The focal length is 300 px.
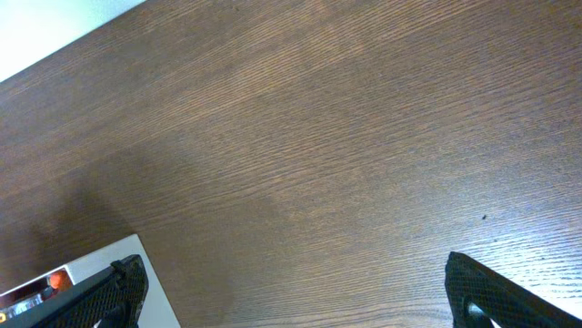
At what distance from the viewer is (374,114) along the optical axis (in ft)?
0.945

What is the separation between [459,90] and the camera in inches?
10.55

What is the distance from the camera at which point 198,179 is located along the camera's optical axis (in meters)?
0.341

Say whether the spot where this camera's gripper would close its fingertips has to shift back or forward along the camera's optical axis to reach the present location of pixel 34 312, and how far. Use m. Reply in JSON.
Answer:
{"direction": "back", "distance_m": 0.034}

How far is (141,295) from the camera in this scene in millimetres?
93

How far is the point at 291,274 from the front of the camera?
0.324m

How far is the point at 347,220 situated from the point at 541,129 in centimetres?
18.8

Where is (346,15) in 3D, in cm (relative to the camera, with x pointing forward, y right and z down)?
(28.6, 5.7, -14.3)

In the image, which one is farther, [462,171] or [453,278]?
[462,171]

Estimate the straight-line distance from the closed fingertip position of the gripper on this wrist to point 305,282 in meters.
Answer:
0.246

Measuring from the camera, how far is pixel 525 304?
64mm

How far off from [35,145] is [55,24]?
0.170 meters

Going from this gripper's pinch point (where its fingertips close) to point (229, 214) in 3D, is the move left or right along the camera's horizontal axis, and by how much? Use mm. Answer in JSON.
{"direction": "left", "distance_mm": 67}

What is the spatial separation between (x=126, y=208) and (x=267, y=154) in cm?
20.0

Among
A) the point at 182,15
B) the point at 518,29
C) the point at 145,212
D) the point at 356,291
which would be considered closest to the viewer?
the point at 518,29

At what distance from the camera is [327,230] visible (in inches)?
12.18

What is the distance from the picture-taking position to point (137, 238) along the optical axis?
367 millimetres

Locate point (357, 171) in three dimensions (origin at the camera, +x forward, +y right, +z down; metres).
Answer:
(0.297, 0.070, 0.009)

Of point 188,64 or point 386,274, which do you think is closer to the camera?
point 386,274

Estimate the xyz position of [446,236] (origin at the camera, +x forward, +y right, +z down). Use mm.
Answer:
(281, 151, 70)

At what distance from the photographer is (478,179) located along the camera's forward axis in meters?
0.270

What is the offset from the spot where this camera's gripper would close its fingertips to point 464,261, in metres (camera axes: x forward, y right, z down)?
(-0.009, 0.052, -0.006)

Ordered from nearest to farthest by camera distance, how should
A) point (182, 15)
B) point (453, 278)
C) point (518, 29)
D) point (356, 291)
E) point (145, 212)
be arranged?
point (453, 278)
point (518, 29)
point (356, 291)
point (182, 15)
point (145, 212)

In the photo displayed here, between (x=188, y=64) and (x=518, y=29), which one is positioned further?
(x=188, y=64)

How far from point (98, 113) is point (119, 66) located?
0.066 m

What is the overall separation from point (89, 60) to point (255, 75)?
0.221 meters

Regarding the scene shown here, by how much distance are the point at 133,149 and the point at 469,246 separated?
0.383m
